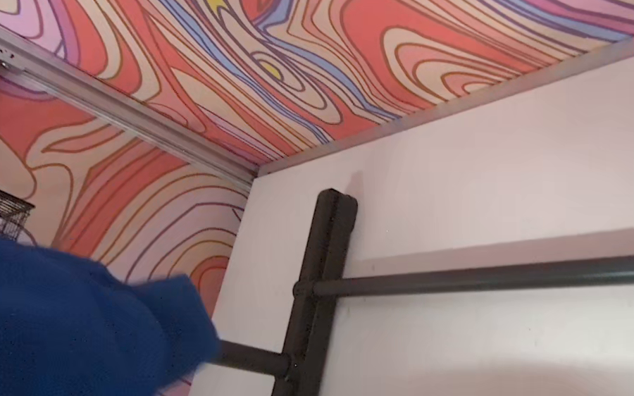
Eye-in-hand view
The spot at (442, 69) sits 518 millimeters from the camera.
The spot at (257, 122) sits 752 millimeters from the camera.
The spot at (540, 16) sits 410 millimeters from the camera.
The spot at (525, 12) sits 412 millimeters from the camera.
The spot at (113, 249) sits 776 millimeters from the camera.
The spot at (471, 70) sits 502 millimeters from the camera.
